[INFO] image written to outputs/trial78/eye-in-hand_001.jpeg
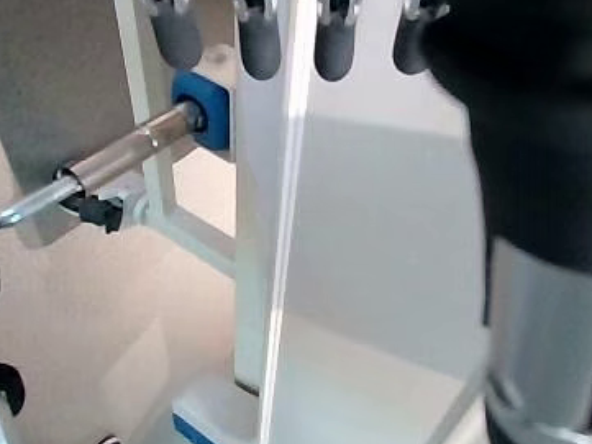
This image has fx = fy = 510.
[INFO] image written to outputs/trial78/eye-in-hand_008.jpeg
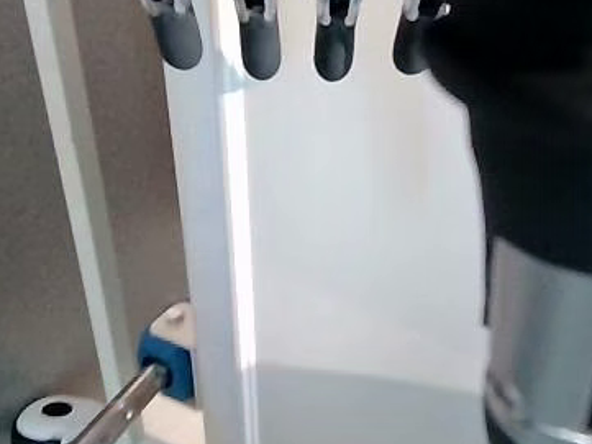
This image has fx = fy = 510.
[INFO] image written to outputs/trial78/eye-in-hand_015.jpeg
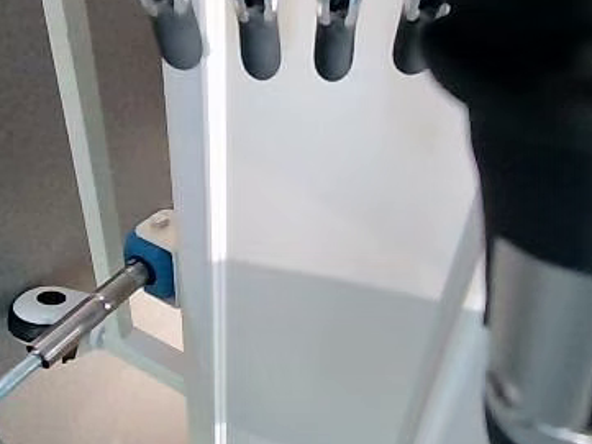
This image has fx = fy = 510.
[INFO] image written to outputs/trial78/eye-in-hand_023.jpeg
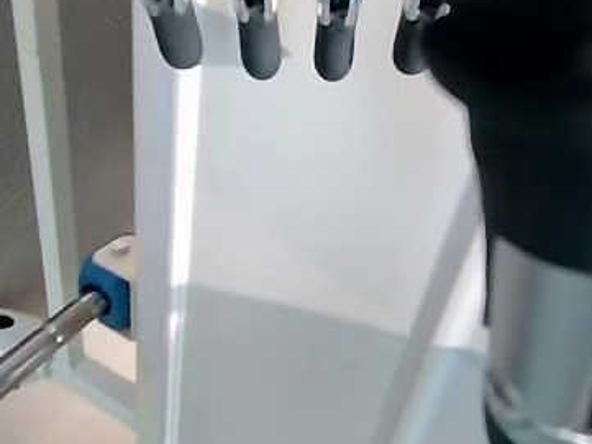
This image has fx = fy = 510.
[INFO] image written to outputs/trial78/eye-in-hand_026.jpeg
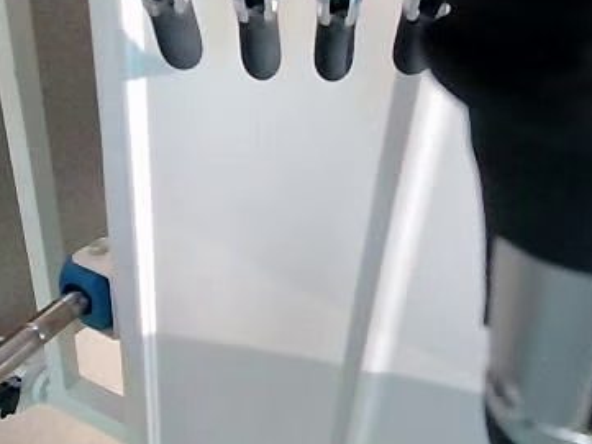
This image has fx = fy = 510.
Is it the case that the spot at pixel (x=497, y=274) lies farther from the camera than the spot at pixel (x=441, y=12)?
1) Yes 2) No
2
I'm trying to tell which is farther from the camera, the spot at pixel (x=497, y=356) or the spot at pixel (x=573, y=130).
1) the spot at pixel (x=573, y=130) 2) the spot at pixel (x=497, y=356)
2
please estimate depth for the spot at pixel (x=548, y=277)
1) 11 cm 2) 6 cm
2
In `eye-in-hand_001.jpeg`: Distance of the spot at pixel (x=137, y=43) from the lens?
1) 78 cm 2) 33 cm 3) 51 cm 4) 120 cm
3
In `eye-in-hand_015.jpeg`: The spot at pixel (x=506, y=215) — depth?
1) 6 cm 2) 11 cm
1
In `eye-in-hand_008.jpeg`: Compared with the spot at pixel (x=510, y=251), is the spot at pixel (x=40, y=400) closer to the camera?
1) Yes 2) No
2
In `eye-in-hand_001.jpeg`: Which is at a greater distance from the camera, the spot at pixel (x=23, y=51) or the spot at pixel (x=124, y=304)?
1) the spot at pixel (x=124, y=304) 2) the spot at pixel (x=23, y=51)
1
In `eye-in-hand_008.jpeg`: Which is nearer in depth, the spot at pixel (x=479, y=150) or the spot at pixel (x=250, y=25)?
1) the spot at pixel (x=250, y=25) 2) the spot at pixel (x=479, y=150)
2
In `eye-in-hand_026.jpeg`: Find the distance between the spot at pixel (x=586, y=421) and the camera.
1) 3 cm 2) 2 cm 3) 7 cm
3
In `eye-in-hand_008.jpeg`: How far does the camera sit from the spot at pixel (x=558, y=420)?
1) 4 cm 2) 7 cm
2
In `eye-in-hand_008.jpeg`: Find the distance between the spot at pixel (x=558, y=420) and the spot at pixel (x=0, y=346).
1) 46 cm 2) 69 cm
2
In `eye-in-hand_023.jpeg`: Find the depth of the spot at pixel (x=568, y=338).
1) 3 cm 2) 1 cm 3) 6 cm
3
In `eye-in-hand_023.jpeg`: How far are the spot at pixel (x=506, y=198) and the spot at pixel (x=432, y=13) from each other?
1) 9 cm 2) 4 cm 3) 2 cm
1
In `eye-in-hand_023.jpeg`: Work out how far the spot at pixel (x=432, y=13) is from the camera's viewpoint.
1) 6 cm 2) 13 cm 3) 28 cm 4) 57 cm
2
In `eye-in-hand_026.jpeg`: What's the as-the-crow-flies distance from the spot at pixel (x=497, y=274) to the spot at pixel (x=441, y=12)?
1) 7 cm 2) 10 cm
2
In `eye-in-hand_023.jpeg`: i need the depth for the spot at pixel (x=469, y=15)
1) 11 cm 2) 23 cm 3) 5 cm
3
